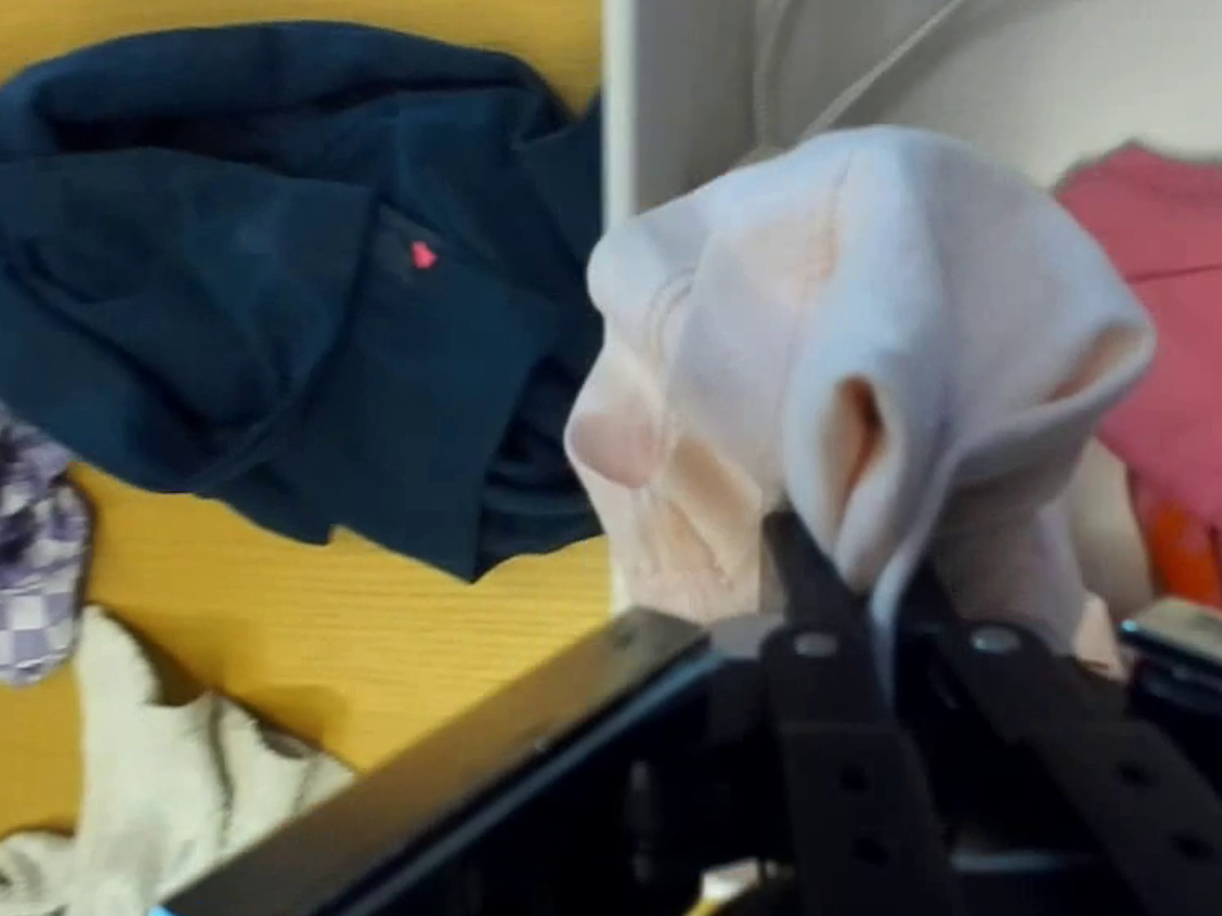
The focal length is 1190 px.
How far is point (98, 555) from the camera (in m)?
0.522
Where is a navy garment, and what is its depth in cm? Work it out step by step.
Pixel: (238, 241)
Edges: (181, 490), (289, 23)
Size in pixels = √((289 - 181)² + (490 - 23)²) = 479 px
Real size ≈ 16.0 cm
Depth = focal length × real size / size in pixels = 1190 × 16.0 / 479 = 39.7 cm
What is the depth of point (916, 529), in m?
0.148
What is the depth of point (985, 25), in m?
0.371
